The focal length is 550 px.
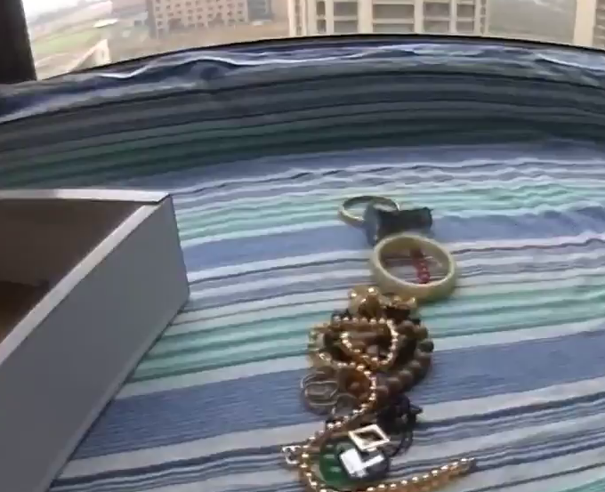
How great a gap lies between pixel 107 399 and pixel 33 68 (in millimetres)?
678

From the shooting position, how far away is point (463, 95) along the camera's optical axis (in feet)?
2.501

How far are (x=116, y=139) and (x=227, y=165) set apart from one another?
15.8cm

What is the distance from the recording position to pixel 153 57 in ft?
2.607

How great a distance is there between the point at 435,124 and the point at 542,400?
50.9 cm

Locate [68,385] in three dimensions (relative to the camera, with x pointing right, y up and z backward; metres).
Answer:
(-0.152, -0.084, -0.325)

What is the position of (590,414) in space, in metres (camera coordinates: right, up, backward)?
(0.202, -0.109, -0.332)

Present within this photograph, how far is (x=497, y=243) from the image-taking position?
0.530m

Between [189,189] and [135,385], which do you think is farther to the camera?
[189,189]

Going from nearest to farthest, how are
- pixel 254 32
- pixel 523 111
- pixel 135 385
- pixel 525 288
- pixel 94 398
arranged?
pixel 94 398
pixel 135 385
pixel 525 288
pixel 523 111
pixel 254 32

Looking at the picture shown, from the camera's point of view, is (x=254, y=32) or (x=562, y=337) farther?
(x=254, y=32)

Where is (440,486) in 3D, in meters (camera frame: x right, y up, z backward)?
(0.083, -0.139, -0.295)

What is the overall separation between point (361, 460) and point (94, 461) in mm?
175

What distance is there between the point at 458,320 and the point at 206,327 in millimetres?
204

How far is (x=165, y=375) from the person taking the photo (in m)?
0.392

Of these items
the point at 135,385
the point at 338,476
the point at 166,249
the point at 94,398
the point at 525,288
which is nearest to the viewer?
the point at 338,476

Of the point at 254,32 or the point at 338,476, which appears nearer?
the point at 338,476

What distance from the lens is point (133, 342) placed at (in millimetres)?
395

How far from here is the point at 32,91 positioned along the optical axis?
73.3 centimetres

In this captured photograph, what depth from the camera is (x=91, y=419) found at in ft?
1.140

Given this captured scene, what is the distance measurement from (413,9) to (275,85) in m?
0.345

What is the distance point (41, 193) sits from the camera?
0.457 m

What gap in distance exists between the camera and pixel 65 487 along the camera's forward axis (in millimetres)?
304
